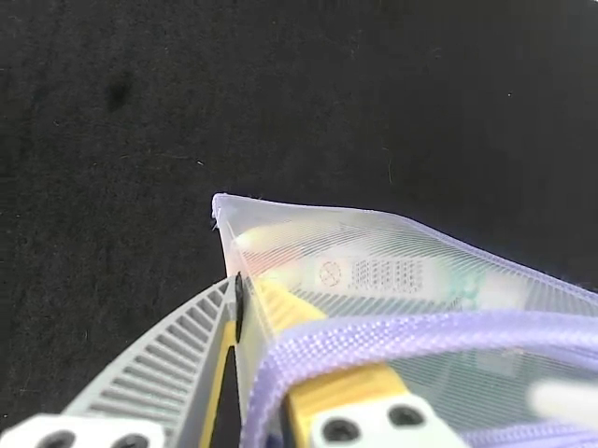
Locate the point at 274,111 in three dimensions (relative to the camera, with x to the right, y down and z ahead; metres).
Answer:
(-0.010, -0.070, 0.279)

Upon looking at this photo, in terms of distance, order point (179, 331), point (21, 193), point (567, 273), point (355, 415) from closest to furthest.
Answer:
point (355, 415), point (179, 331), point (21, 193), point (567, 273)

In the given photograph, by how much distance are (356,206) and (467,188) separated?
0.09 meters

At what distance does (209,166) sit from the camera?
0.885 ft

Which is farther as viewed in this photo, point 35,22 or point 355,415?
point 35,22

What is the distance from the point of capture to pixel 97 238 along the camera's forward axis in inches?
10.04

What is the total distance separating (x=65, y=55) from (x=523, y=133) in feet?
1.04

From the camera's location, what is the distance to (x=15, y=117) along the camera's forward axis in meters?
0.25

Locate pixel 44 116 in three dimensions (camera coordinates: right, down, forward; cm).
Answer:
(-14.3, -6.0, 24.9)

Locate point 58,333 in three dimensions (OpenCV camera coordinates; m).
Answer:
(-0.135, 0.068, 0.251)

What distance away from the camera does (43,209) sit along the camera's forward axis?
24.9cm

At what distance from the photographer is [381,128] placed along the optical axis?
0.971ft

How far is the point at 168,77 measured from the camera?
264 mm

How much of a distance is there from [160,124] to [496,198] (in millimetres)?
244

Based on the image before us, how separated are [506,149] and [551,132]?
0.04m

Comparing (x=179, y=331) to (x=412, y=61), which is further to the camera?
(x=412, y=61)

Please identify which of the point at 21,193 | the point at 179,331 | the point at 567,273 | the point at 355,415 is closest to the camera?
the point at 355,415

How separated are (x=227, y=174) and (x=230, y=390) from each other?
0.14 metres

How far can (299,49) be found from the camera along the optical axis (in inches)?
11.11

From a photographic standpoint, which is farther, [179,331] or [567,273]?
[567,273]

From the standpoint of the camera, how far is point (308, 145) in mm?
284

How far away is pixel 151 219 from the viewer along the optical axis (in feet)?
0.86

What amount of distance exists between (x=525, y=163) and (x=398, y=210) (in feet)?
0.36
